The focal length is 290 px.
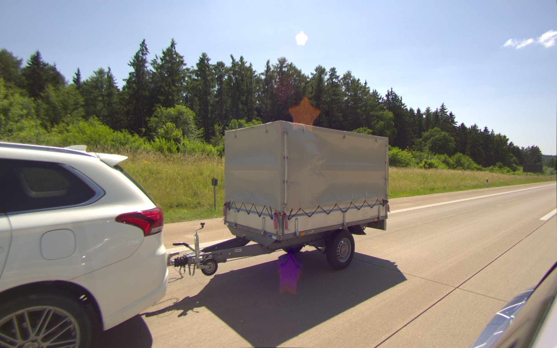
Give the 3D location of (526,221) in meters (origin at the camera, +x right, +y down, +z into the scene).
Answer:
(7.56, 1.47, 8.65)

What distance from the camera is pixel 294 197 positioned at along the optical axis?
4.10 meters

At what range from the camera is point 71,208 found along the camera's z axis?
2.16m

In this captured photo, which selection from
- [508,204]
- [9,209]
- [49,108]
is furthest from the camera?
[49,108]

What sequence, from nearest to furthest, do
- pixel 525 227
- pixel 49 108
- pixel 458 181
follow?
1. pixel 525 227
2. pixel 458 181
3. pixel 49 108

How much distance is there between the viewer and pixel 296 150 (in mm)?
4093

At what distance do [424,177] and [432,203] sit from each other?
17563 mm

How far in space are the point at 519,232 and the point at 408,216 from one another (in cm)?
286

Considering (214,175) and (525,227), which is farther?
(525,227)

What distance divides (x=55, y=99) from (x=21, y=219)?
4293cm

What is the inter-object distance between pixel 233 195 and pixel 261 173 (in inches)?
66.5

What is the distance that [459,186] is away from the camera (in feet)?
86.8

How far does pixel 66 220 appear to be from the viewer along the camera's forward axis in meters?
1.98

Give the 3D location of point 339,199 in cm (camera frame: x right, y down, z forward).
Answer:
(95, 40, 424)

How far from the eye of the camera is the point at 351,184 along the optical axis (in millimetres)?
4461

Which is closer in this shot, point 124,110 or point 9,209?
point 9,209

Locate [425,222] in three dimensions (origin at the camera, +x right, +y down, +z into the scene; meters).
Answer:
(4.34, 1.45, 8.32)

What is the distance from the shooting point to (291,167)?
13.6 ft

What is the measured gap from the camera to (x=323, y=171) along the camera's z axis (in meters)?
3.92

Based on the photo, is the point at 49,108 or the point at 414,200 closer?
the point at 414,200

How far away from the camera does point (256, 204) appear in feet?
15.9

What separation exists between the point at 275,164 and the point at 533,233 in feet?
22.6

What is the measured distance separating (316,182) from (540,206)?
13.9 metres
